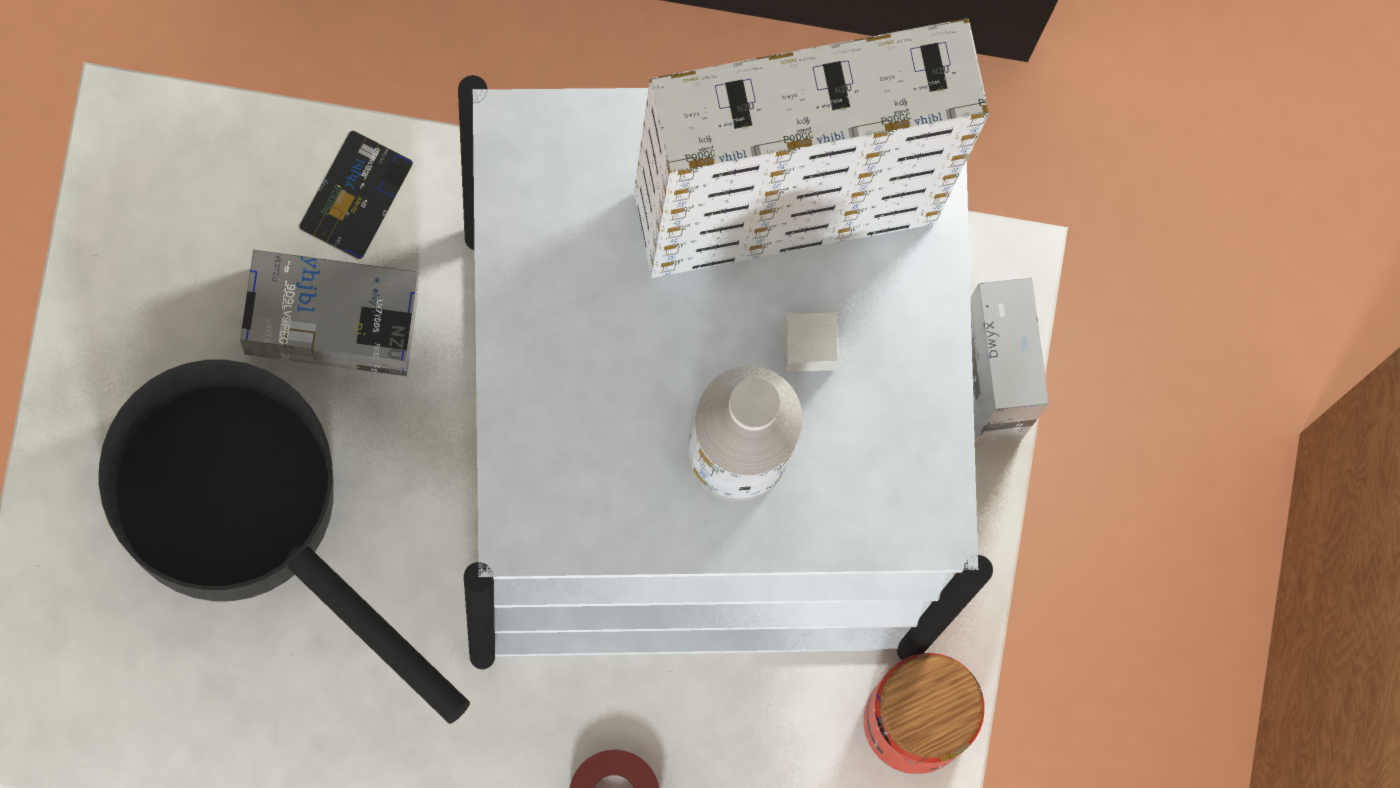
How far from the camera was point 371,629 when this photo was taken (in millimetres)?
3306

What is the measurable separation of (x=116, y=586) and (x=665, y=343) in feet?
2.123

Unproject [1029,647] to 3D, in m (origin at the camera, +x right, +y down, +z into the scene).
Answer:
(0.303, 0.233, 4.217)

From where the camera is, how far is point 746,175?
8.785ft

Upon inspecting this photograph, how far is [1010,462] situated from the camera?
3455 mm

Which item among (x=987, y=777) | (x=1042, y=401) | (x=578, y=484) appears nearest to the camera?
(x=578, y=484)

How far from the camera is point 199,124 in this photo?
3.470 m

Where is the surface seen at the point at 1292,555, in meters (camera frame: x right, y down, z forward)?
(0.541, 0.147, 4.179)

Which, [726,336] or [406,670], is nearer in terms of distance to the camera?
[726,336]

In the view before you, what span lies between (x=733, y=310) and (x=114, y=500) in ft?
2.146

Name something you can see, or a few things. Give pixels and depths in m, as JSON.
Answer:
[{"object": "pot", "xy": [239, 500], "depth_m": 3.422}, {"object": "jar", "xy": [923, 713], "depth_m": 3.289}]

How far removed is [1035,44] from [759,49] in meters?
0.262

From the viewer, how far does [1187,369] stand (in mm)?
4265

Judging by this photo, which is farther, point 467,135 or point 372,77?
point 372,77

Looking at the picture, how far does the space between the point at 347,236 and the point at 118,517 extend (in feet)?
0.898

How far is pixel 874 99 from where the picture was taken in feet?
8.658

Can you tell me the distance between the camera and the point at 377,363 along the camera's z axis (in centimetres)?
340.4

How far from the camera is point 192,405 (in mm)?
3432
